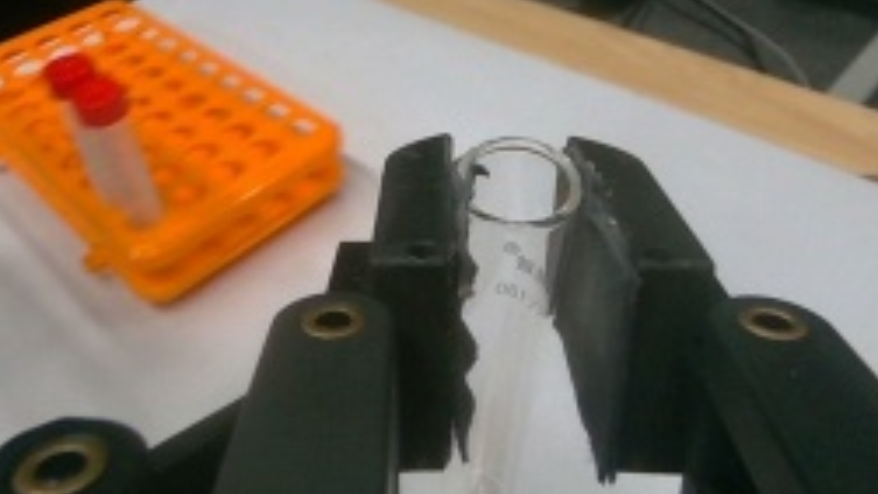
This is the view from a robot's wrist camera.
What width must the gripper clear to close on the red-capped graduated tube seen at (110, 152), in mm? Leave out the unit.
24
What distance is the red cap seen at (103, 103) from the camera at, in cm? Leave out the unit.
29.3
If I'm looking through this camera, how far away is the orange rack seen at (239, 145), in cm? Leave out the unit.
38.6
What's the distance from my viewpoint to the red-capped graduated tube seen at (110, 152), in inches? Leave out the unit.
12.1
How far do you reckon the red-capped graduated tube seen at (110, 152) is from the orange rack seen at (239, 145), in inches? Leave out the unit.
3.4
